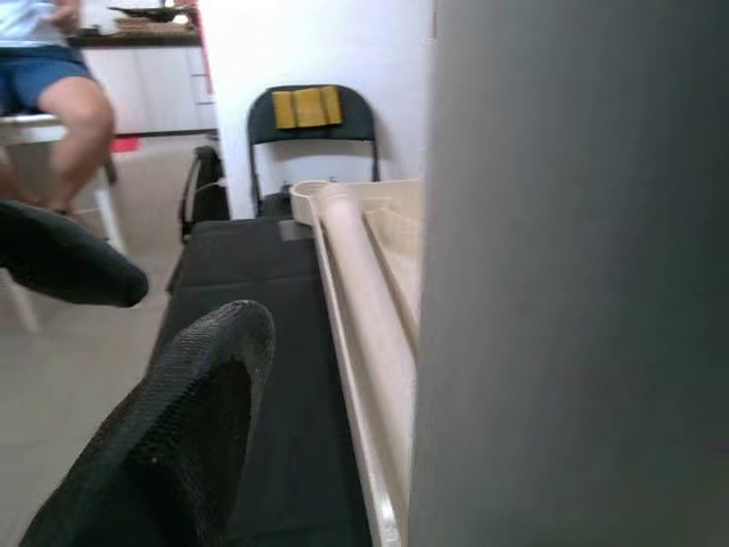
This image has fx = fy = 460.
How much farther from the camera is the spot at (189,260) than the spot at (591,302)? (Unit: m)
0.417 metres
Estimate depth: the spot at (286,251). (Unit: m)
0.474 metres
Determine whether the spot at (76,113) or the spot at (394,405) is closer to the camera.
the spot at (394,405)
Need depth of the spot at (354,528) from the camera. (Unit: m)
0.216 metres
